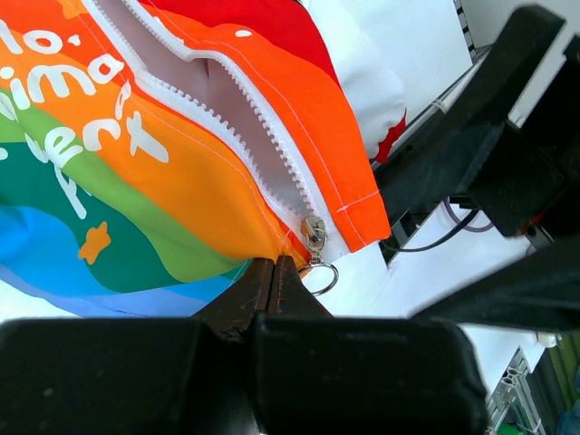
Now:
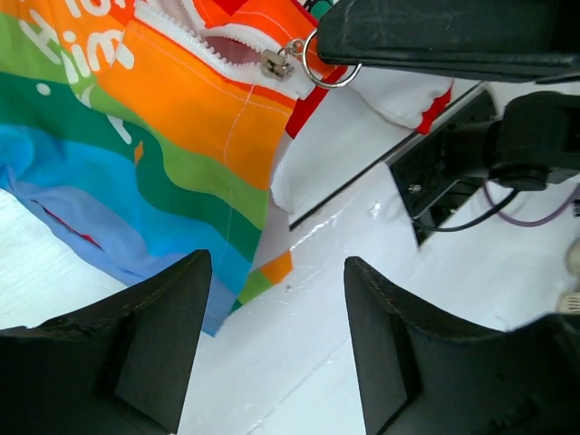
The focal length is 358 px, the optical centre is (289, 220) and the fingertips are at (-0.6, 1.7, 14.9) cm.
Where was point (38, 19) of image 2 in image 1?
out of view
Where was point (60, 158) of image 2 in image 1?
[15, 224]
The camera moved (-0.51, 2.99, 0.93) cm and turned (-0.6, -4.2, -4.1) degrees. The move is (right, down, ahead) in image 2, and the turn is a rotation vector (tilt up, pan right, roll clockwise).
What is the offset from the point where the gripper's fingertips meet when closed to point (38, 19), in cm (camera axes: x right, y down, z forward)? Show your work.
Same point in image 1: out of view, so can't triangulate
Estimated depth ≈ 23.2 cm
Right of the camera ≈ -16.5 cm
Down from the camera ≈ -13.3 cm
Offset = (right, down, depth) - fingertips = (-16.5, -13.3, 23.2) - (-0.6, 1.7, 14.9) = (-15.9, -15.0, 8.3) cm
Is that point where the fingertips would close? no
